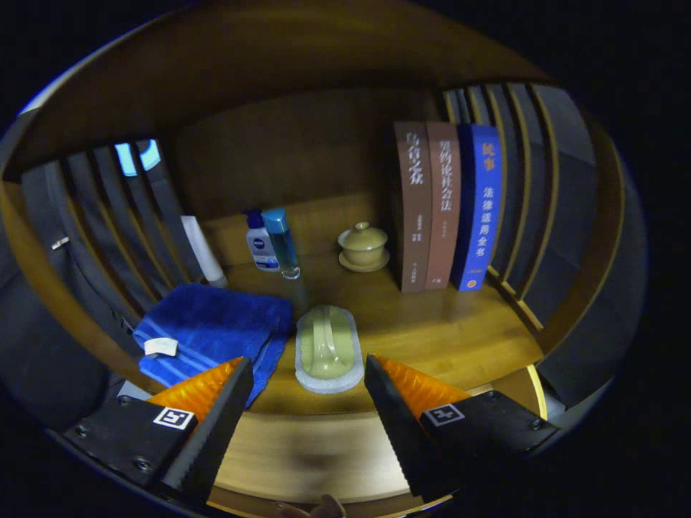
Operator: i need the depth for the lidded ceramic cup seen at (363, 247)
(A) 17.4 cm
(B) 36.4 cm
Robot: B
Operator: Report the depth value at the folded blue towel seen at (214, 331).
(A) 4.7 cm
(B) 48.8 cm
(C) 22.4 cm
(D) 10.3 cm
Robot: C
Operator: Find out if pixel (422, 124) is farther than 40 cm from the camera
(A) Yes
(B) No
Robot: B
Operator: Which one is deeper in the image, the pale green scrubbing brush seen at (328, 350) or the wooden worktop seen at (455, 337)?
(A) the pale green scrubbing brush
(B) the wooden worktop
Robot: B
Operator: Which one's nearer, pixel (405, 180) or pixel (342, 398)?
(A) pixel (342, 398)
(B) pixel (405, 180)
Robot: A
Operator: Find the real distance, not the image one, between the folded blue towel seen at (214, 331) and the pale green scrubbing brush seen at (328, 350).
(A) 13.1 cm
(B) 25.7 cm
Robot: A
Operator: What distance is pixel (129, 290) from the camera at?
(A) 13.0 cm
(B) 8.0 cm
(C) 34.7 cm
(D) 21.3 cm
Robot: D
